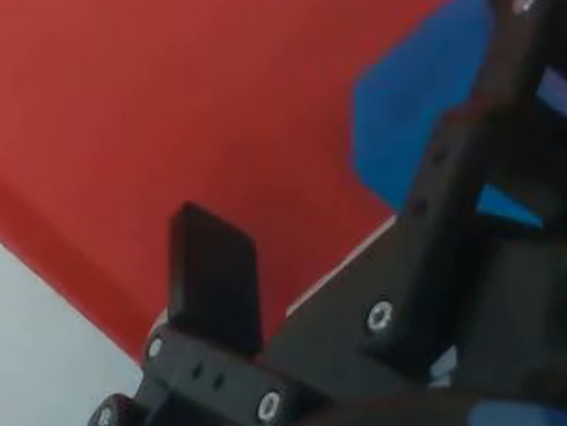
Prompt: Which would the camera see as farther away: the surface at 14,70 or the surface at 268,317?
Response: the surface at 268,317

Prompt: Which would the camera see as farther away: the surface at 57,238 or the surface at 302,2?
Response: the surface at 57,238

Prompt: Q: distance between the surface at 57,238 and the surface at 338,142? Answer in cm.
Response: ~9.9 cm

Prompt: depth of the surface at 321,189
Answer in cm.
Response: ~35.8 cm

